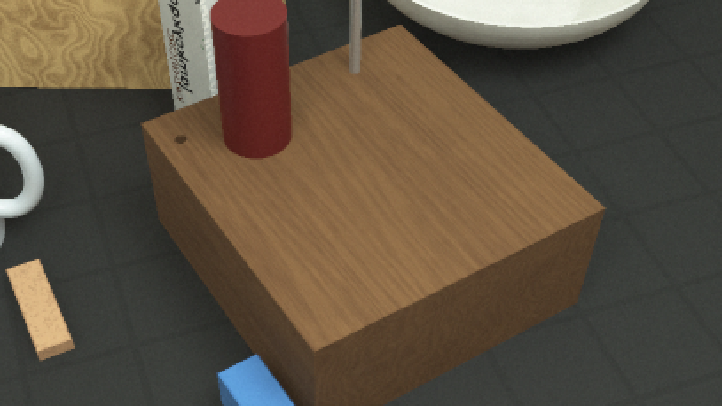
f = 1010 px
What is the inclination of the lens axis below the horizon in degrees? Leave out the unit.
45
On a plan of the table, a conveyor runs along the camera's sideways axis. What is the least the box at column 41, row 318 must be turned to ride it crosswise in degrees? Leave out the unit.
29
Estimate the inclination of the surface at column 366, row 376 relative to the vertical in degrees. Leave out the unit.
0
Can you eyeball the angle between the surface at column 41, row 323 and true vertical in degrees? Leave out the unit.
90
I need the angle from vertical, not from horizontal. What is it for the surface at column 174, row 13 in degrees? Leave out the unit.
0
